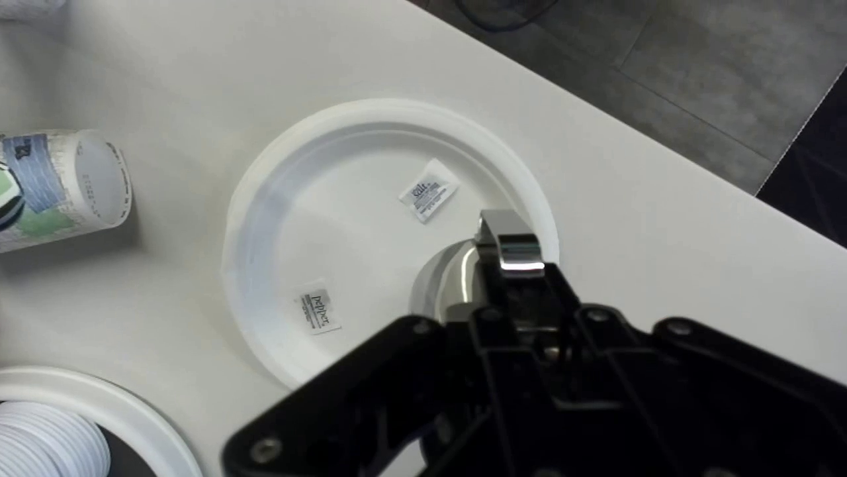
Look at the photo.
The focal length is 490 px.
* **real length of the salt packet at (429, 192):** 4cm
* **dist the salt packet at (429, 192) to the pepper packet at (317, 308):** 12cm
